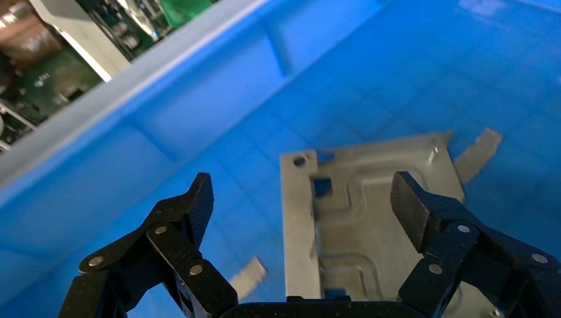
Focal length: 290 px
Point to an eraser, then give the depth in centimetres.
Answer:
I can't see the eraser here.
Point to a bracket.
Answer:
(370, 218)
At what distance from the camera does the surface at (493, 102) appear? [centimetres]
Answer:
23.1 centimetres
